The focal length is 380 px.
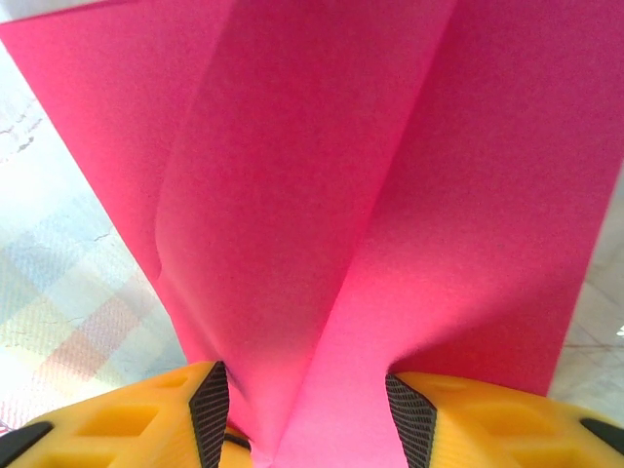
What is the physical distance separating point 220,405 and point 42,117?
73mm

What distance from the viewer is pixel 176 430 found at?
0.061 meters

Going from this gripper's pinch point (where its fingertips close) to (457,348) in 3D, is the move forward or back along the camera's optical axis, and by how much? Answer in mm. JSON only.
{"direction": "back", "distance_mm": 21}

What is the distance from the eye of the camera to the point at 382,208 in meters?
0.058

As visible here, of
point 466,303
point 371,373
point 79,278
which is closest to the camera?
point 466,303

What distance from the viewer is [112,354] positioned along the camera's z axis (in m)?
0.158

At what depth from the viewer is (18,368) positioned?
9.89 inches

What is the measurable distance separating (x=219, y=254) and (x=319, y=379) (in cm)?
4.2

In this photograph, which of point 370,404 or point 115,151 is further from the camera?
point 370,404

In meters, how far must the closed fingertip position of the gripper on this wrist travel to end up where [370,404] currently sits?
0.015

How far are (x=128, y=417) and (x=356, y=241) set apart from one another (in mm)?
53

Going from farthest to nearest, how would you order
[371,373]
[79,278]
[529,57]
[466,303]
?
[79,278], [371,373], [466,303], [529,57]

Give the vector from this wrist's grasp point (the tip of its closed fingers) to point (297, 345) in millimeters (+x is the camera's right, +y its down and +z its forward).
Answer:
(-4, -11, -8)

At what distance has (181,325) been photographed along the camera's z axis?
102 millimetres

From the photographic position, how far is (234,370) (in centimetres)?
9.5

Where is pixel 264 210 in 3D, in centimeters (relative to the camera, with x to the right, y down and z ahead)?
(-0.7, -0.4, 6.4)

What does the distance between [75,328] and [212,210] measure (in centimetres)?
12.5

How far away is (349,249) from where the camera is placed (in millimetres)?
65

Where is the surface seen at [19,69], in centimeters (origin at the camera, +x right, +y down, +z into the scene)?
(-5.2, -3.0, 6.9)

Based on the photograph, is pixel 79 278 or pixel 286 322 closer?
pixel 286 322

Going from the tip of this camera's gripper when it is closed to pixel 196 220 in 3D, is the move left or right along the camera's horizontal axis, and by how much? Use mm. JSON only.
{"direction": "left", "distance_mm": 22}

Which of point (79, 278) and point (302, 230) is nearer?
point (302, 230)

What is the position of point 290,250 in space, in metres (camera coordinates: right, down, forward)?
(-0.003, 0.003, 0.068)

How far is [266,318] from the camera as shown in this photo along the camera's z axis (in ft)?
0.263

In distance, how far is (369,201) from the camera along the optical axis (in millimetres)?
58

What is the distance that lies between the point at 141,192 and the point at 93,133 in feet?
0.046

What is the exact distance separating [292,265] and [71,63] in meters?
0.051
